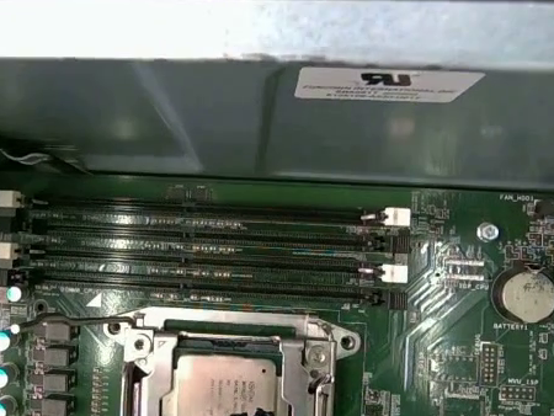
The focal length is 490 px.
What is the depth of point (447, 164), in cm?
15.2
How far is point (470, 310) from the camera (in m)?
0.19
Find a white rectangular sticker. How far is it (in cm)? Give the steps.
Pixel: (318, 81)
Endpoints: (298, 82), (468, 88)
Apparent span = sqrt((468 - 298)^2 + (88 - 82)^2) = 170 px
Actual span ≈ 3.0 cm
Depth = focal length * actual span / apparent span = 490 * 3.0 / 170 = 8.6 cm
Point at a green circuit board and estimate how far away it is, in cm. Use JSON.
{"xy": [452, 378], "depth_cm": 19.0}
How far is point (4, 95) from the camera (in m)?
0.12
